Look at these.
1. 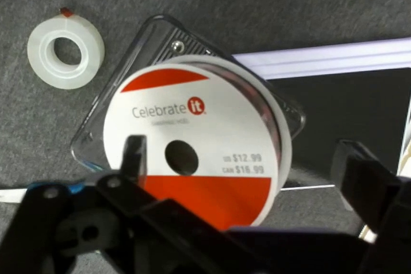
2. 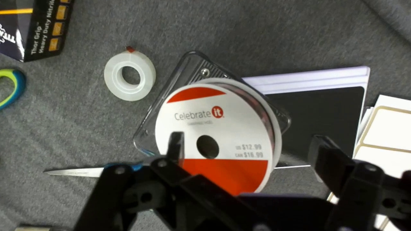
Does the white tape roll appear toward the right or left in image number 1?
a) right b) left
b
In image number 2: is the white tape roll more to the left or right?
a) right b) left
b
